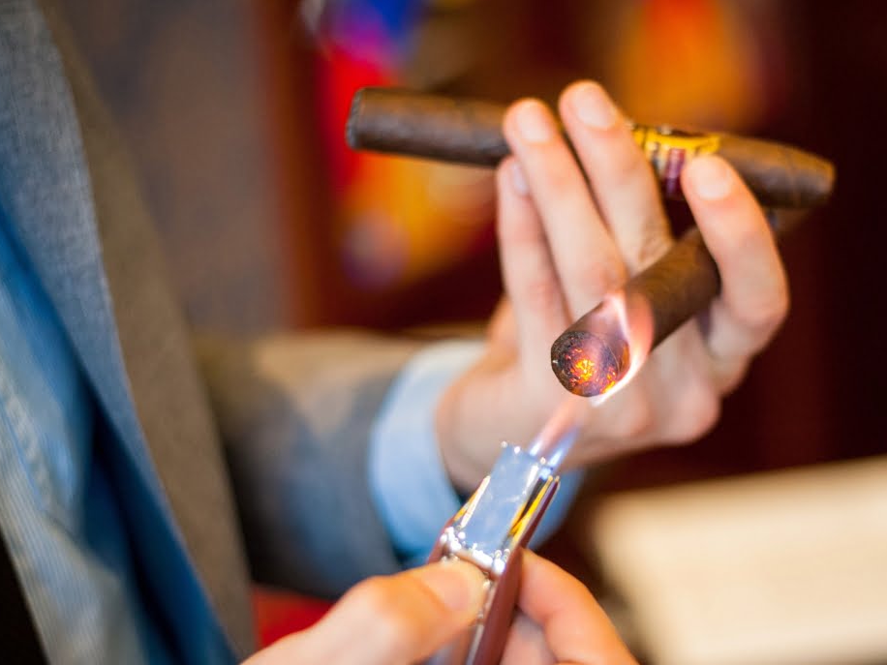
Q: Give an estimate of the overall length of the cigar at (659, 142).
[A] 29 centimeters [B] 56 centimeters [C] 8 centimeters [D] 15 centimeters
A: [D] 15 centimeters
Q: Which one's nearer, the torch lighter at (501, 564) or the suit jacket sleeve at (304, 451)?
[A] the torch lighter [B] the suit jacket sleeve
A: [A] the torch lighter
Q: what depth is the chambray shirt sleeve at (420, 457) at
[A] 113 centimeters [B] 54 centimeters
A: [B] 54 centimeters
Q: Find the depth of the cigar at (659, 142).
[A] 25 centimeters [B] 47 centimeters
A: [B] 47 centimeters
